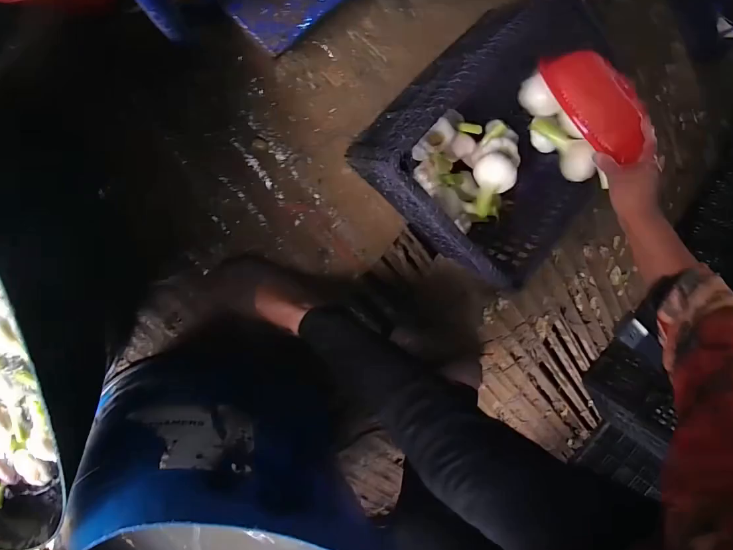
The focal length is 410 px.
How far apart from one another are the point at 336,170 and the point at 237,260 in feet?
0.762

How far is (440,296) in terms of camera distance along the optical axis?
82.0 centimetres

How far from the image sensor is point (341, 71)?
638 millimetres

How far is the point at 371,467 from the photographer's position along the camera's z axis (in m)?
0.953

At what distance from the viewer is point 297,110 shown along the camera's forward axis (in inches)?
25.16

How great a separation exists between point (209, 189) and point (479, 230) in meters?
0.489

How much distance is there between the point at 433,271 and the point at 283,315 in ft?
1.045

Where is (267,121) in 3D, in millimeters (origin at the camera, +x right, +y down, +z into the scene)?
(-170, -249, 626)

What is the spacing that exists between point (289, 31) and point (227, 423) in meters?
0.570

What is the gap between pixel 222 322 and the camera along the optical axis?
67.2 centimetres

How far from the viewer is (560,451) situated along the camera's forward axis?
1239 mm

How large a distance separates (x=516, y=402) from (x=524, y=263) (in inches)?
23.57

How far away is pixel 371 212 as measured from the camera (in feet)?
2.412

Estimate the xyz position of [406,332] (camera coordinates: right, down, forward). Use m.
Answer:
(0.083, 0.122, 0.853)

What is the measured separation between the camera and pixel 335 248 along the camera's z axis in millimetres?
742

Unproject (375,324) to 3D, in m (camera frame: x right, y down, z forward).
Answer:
(0.017, 0.098, 0.802)

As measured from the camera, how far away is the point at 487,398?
99.9cm
